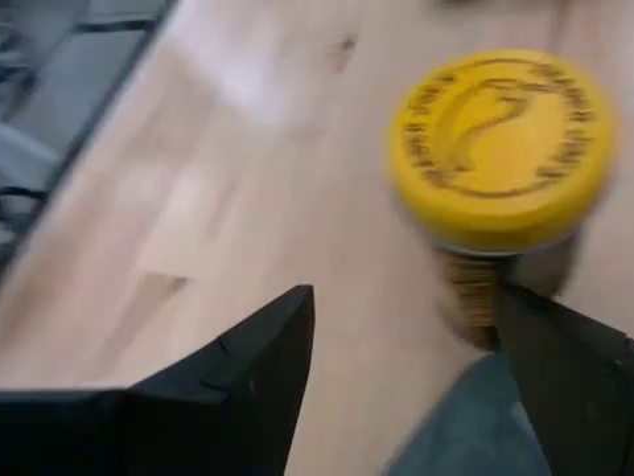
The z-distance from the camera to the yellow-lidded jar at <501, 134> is 8.5 centimetres.
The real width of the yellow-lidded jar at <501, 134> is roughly 4.4 centimetres.
